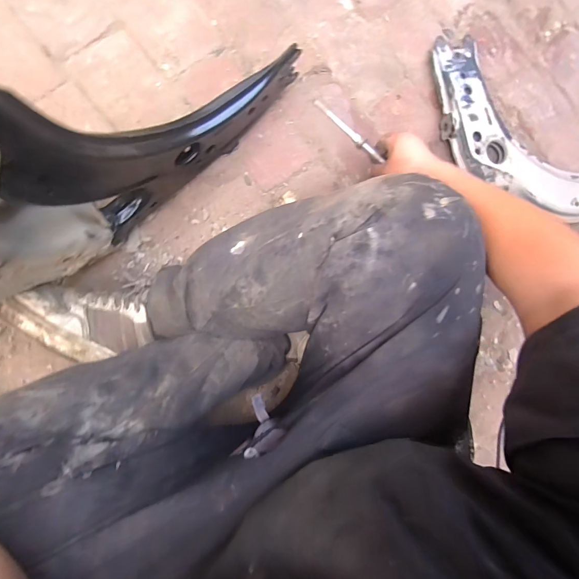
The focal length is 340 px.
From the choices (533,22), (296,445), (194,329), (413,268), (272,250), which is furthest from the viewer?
(533,22)

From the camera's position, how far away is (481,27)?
0.59 m

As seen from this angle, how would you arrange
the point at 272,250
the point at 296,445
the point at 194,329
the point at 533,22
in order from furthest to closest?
1. the point at 533,22
2. the point at 194,329
3. the point at 272,250
4. the point at 296,445

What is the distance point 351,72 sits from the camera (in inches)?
23.08

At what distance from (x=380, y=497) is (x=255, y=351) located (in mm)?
283

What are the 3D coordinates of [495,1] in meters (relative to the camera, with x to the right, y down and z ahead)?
(0.391, -0.543, 0.596)

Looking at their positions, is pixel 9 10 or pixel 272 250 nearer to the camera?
pixel 272 250

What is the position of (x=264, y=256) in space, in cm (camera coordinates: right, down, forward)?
(-2.6, -3.9, 40.4)

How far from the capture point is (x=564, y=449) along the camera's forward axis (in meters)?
0.21

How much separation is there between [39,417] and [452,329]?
1.340 feet

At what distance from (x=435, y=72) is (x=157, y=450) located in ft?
2.33

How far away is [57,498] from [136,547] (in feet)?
0.28

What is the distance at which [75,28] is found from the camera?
1.786 ft

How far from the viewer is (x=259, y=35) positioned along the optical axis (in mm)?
567

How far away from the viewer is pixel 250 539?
31.4cm

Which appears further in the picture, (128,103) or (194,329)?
(128,103)

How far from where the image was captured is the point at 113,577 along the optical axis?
34.0 centimetres

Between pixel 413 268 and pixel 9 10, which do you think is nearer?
pixel 413 268

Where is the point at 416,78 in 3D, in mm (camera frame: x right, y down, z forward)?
(235, -384, 591)

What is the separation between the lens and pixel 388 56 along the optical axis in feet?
1.93

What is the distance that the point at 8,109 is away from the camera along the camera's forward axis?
0.26m

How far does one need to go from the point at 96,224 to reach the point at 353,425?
0.41 metres

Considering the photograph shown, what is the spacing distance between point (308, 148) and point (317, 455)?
47.7 centimetres
